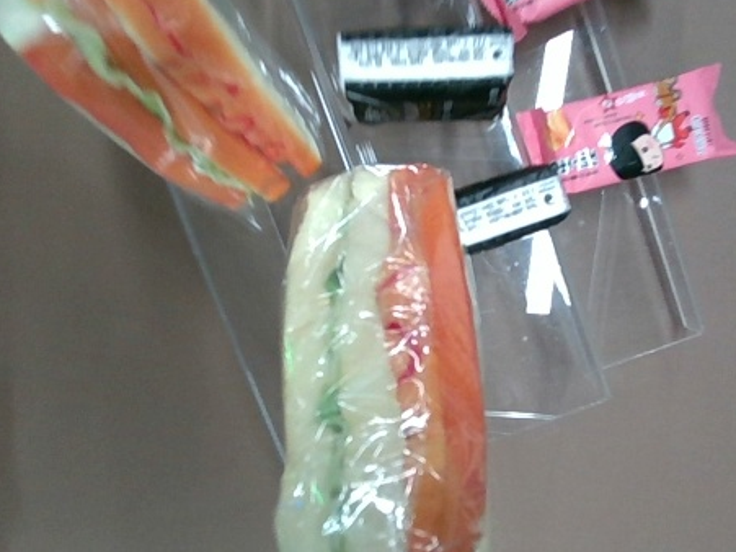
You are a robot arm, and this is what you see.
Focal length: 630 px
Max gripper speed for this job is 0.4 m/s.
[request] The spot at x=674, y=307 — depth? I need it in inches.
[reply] 15.8 inches
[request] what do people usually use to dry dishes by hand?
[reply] A dish towel
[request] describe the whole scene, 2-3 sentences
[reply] A wrapped item with white and orange layers stands out in the lower middle, with a similar one at the upper left. Behind them are two dark packets with white labels and pink packets, one with a cartoon character on it. Clear plastic pieces lie on a plain brown surface and catch bright reflections.
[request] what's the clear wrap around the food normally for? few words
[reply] Keeping food fresh and clean
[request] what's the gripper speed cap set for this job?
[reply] 0.4 m/s
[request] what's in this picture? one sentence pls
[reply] Two plastic-wrapped sandwiches, some small black-and-white packets and pink packets, with clear plastic pieces on a brown surface.
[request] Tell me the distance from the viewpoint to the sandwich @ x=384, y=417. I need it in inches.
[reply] 5.0 inches
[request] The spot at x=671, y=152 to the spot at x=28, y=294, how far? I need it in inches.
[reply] 16.0 inches
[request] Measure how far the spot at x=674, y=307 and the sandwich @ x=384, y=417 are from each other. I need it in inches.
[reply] 13.4 inches
